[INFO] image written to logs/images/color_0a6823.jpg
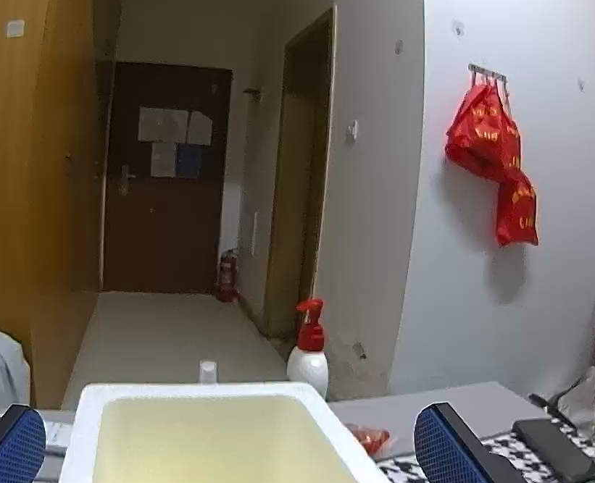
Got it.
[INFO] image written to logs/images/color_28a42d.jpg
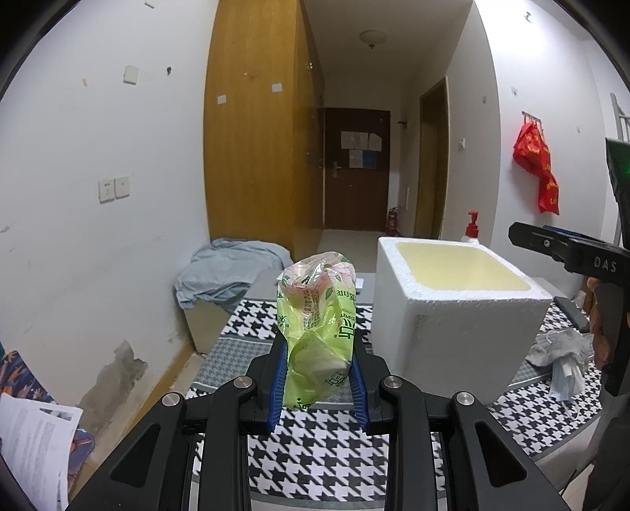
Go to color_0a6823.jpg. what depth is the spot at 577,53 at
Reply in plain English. The distance between the lens and the spot at 577,53 is 1.74 meters.
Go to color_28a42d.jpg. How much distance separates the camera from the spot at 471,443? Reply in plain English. From the lens, the spot at 471,443 is about 0.04 meters away.
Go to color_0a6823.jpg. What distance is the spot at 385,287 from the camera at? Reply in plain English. The spot at 385,287 lies at roughly 1.68 meters from the camera.
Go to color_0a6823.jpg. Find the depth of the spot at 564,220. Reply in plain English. The spot at 564,220 appears at a camera distance of 1.80 meters.
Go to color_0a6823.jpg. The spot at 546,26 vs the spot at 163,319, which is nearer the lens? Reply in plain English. Measured from the camera, the closer of the spot at 546,26 and the spot at 163,319 is the spot at 546,26.
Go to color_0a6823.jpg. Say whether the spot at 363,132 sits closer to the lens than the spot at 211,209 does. yep
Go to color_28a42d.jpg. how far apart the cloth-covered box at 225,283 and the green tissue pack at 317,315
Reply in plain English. Measured point to point, the cloth-covered box at 225,283 and the green tissue pack at 317,315 are 1.08 meters apart.
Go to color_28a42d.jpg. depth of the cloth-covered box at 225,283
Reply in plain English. Along the camera's viewing axis, the cloth-covered box at 225,283 is 1.10 meters out.
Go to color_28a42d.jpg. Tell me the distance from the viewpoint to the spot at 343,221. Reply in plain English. The z-distance from the camera to the spot at 343,221 is 3.96 meters.
